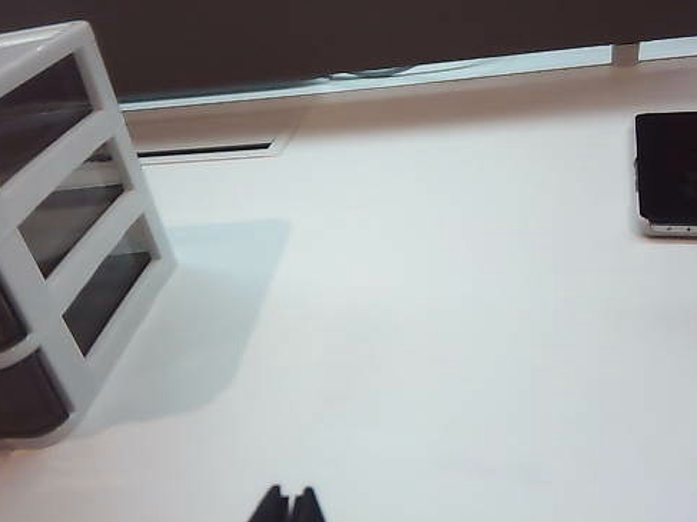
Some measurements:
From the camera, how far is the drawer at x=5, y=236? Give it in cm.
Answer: It's 27.8 centimetres away.
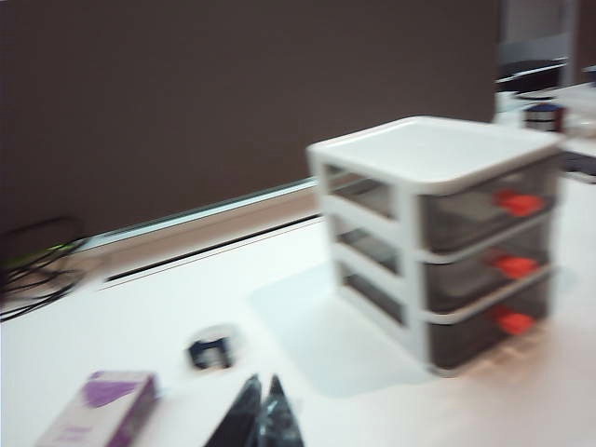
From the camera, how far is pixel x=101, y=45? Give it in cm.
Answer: It's 55.1 centimetres away.
